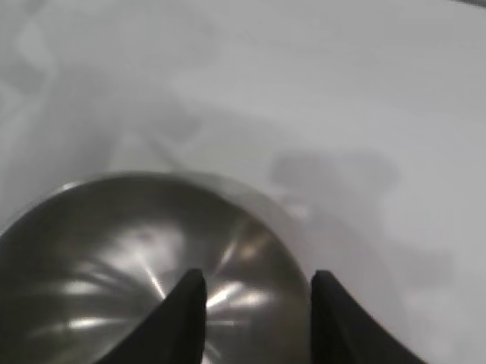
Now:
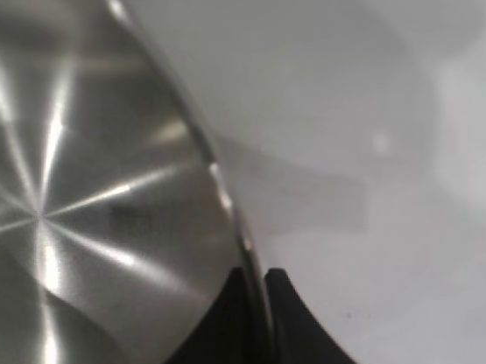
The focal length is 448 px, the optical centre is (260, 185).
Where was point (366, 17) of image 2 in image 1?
[270, 92]
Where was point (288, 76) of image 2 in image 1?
[230, 121]
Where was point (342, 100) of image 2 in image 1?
[259, 134]
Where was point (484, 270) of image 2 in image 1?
[335, 228]
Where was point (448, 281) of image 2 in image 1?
[317, 235]
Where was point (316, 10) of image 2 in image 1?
[245, 88]
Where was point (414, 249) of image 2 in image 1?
[298, 217]
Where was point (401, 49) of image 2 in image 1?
[288, 109]
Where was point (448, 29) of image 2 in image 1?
[310, 100]
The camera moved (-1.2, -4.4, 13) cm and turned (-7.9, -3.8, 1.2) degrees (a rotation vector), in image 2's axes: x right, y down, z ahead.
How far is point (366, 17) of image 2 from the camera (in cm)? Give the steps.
In image 1: (270, 92)
Lens distortion: small
Corrected for the turn = (270, 92) rotated by (7.9, 3.8, -1.2) degrees = (298, 24)
Shift in x = 298 - 366 = -68 px
Pixels from centre = 298 - 260 = 38 px
Depth = (focal length * move right - pixels from centre * move ahead) / shift = (448 * (-1.2) - 38 * 13) / (-68) = (-537.6 - 494) / (-68) = -1031.6 / (-68) = 15.2 cm
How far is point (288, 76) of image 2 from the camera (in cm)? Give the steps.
In image 1: (230, 121)
Lens distortion: small
Corrected for the turn = (230, 121) rotated by (7.9, 3.8, -1.2) degrees = (257, 57)
Shift in x = 257 - 288 = -31 px
Pixels from centre = 257 - 260 = -3 px
Depth = (focal length * move right - pixels from centre * move ahead) / shift = (448 * (-1.2) - (-3) * 13) / (-31) = (-537.6 - (-39)) / (-31) = -498.6 / (-31) = 16.1 cm
